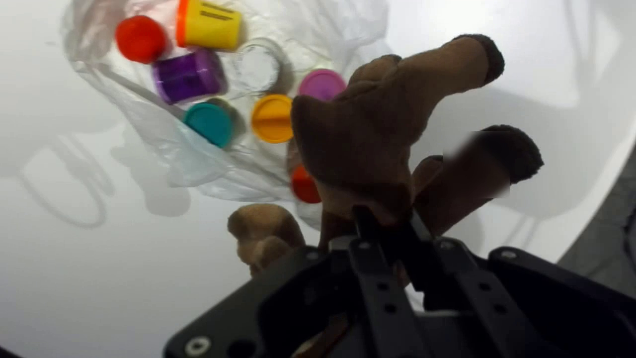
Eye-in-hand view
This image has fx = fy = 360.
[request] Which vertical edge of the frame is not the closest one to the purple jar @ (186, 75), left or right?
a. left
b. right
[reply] b
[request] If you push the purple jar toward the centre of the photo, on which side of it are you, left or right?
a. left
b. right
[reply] a
